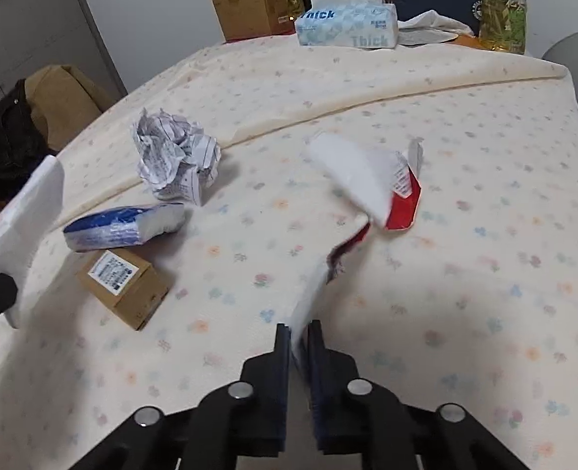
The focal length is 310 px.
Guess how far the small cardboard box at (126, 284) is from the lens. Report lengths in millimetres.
137 mm.
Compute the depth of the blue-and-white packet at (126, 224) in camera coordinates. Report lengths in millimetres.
149 mm.
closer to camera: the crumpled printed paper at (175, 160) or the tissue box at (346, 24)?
The crumpled printed paper.
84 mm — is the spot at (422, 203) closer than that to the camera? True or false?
False.
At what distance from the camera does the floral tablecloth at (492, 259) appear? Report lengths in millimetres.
134 mm.
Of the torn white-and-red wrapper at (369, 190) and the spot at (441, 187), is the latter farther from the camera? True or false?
True.
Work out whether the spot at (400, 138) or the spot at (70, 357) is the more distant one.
The spot at (400, 138).
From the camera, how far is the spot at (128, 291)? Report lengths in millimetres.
135 mm.
